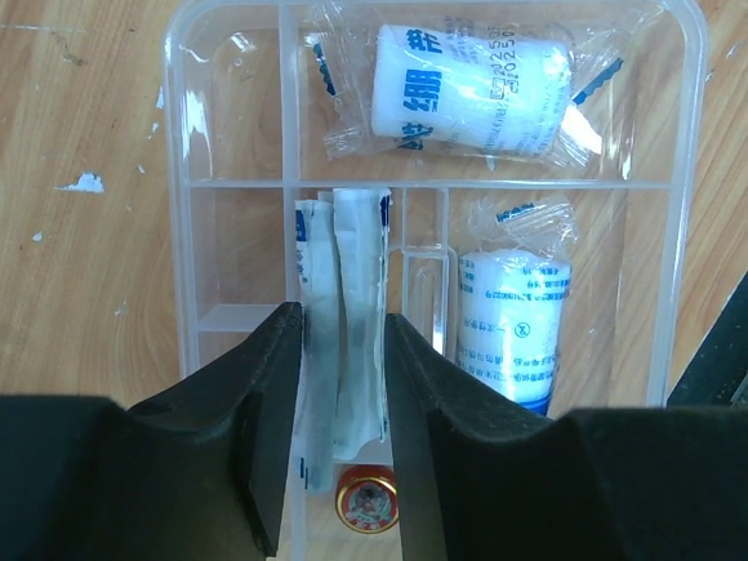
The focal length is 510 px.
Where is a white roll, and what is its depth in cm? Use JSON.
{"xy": [494, 93], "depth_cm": 13.5}
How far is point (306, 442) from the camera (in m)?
0.156
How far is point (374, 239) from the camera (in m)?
0.147
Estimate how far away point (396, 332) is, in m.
0.120
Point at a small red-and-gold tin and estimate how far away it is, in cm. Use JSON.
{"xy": [365, 499], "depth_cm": 18.9}
